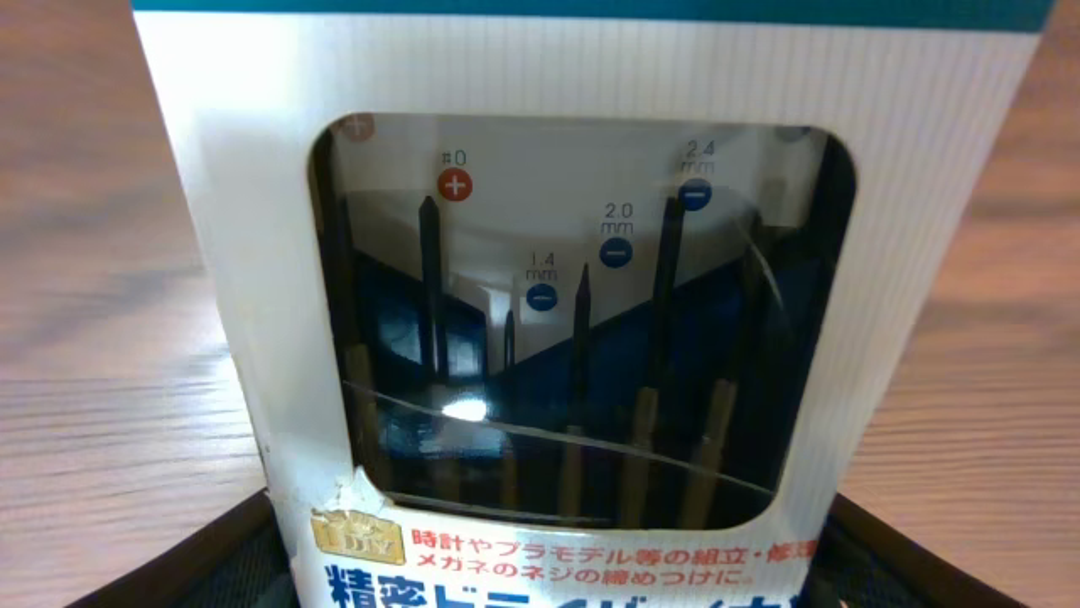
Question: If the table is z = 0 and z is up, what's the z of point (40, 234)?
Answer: 0.0 centimeters

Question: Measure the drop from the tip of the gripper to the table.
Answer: 5.6 centimeters

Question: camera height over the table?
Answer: 12.9 centimeters

